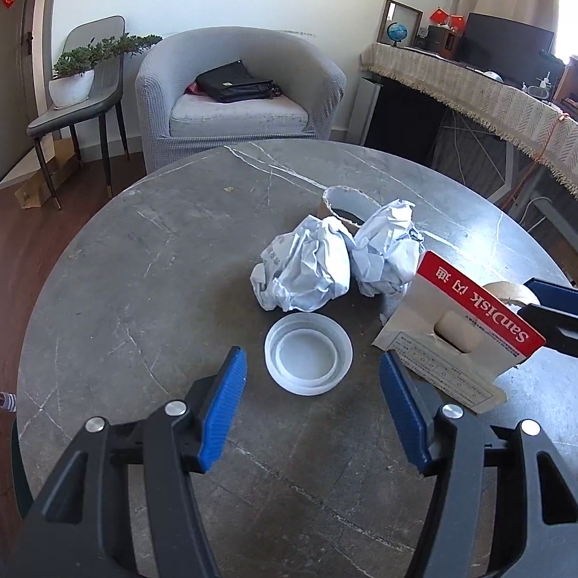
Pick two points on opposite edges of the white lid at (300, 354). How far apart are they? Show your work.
Actual size ≈ 4.2 cm
Edges: (264, 354), (353, 354)
Size in the image = 353 − 264 = 89 px
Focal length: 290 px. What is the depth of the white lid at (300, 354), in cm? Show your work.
Depth = focal length × actual size / size in the image = 290 × 4.2 / 89 = 13.7 cm
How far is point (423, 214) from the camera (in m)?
0.243
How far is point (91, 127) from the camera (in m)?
1.007
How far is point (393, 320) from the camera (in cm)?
13.0
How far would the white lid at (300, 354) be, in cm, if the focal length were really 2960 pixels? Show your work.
Depth = focal length × actual size / size in the image = 2960 × 4.2 / 89 = 139.7 cm
